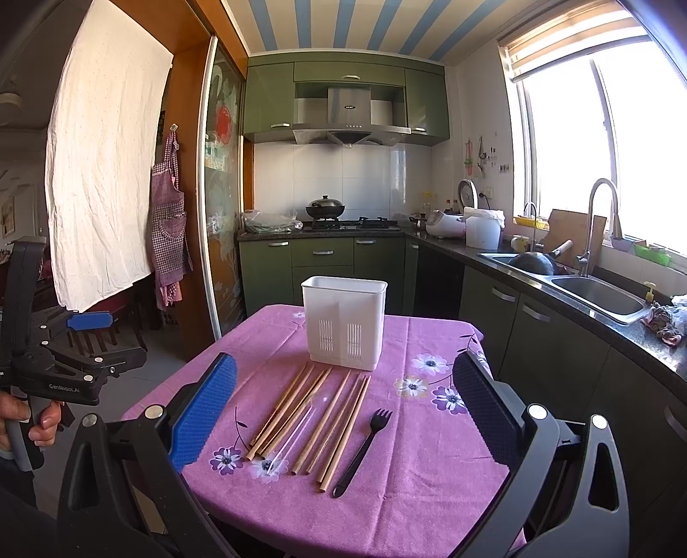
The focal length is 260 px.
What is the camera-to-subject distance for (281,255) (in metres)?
1.965

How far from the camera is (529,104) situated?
1132mm

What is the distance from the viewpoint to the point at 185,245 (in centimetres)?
133.9

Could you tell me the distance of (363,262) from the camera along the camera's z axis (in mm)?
2038

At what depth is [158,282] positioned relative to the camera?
1.265 m

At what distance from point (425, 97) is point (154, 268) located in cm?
244.7

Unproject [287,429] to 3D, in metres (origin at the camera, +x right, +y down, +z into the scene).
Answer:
(-0.077, 0.209, 0.332)

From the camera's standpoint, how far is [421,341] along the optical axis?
1.881 feet

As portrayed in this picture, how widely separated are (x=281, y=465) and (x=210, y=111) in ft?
5.791

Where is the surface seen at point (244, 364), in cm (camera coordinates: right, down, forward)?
(-19.3, 16.3, 48.8)

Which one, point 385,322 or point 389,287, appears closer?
point 385,322

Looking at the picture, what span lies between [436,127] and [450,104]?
28.9 cm

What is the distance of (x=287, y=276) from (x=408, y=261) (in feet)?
3.064

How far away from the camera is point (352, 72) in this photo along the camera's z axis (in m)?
1.701

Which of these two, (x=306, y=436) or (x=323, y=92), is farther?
(x=323, y=92)

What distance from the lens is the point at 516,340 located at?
2.499 ft

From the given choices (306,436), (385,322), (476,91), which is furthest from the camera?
(476,91)

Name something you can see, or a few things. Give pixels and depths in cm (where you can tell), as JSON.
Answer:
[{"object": "sink", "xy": [597, 292]}, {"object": "black plastic fork", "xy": [365, 447], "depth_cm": 30.4}, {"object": "white slotted utensil holder", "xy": [344, 329], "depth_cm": 46.0}, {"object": "clear plastic spoon", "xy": [294, 438]}, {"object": "purple flowered cloth", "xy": [430, 494], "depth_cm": 22.2}]
